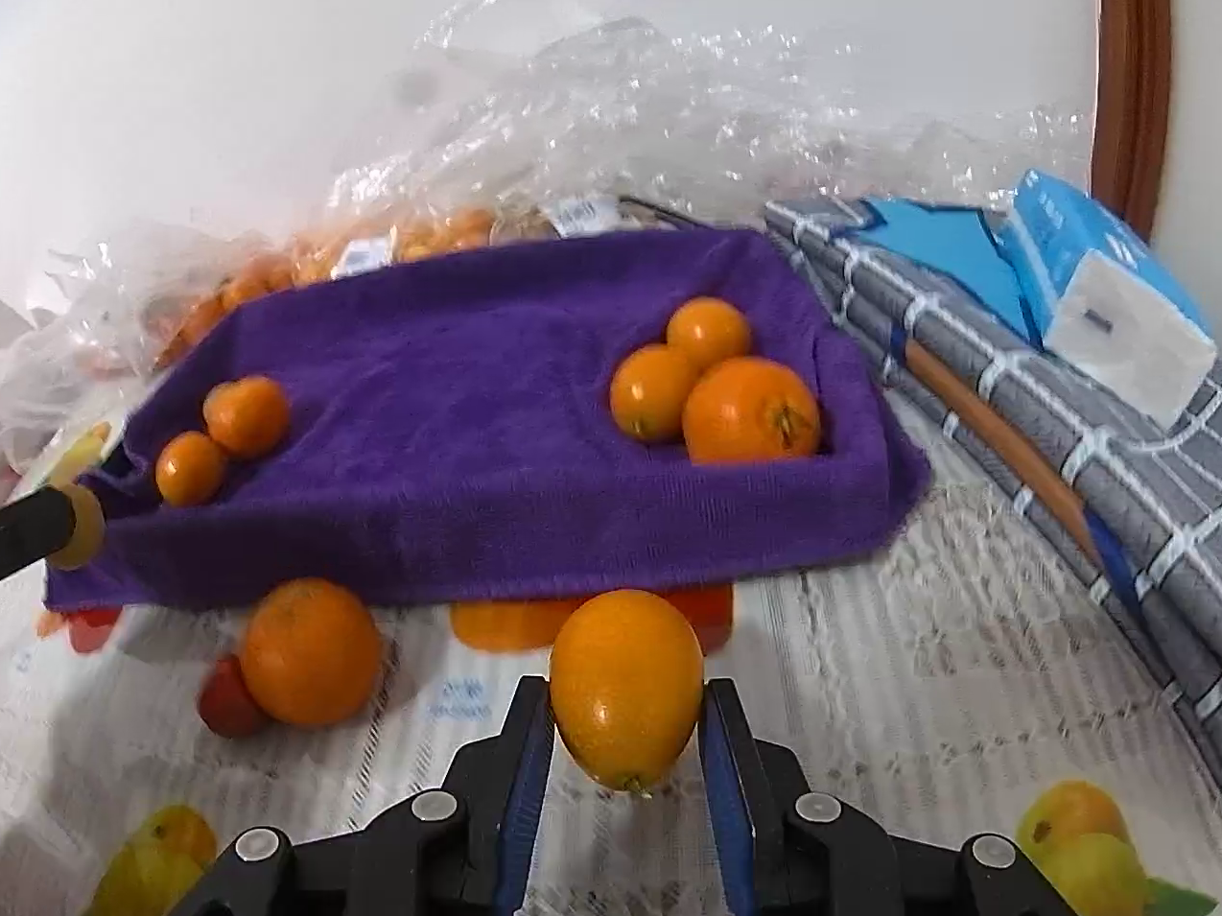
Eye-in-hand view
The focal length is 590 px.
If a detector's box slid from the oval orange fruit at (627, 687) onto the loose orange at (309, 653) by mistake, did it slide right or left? left
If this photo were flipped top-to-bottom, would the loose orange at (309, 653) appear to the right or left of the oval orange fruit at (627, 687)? left
